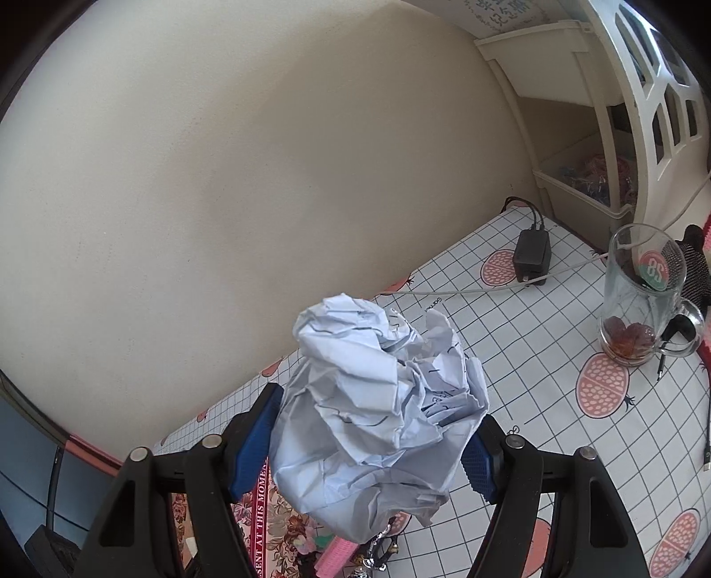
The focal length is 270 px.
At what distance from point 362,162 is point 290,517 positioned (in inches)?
19.99

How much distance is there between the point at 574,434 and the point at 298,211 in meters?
0.476

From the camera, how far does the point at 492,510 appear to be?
0.184 m

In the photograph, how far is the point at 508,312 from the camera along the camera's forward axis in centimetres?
30.4

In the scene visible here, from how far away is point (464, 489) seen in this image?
8.45 inches

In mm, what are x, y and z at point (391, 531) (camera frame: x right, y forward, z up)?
(33, 222, -231)

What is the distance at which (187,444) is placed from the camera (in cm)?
56.5

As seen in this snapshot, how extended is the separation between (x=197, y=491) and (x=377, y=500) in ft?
0.198

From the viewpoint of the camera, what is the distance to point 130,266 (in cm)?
39.7

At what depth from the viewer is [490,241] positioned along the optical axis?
387 millimetres

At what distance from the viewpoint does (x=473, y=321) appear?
1.080ft

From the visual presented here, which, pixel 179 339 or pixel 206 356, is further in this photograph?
pixel 206 356

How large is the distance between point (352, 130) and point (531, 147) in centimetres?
32.8

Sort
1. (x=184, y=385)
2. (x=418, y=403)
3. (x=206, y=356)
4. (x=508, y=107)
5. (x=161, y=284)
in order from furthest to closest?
(x=184, y=385) → (x=206, y=356) → (x=161, y=284) → (x=508, y=107) → (x=418, y=403)

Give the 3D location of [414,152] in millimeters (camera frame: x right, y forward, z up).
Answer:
(88, 381, 261)

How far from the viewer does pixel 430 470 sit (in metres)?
0.077

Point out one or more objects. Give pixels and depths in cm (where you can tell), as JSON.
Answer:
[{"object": "black power adapter", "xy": [531, 258], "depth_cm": 28.1}, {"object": "glass mug", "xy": [640, 298]}]

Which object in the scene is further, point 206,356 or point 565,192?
point 206,356
